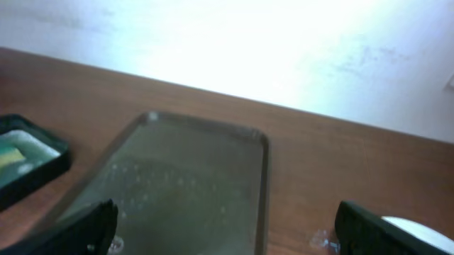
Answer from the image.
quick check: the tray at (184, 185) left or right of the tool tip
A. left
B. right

A

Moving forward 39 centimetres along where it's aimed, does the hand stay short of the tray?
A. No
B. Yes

A

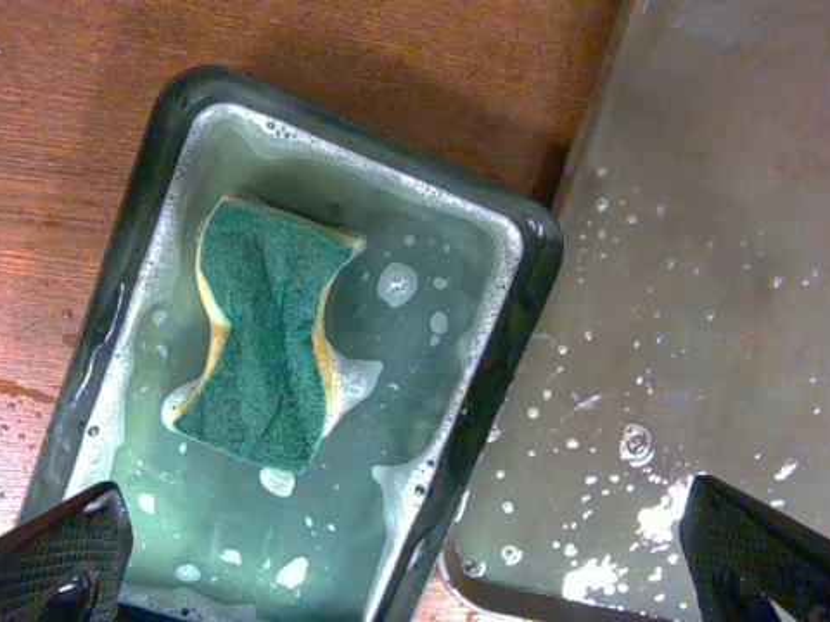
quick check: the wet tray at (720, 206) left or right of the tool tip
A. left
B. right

B

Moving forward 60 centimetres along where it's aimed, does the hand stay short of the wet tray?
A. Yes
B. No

B

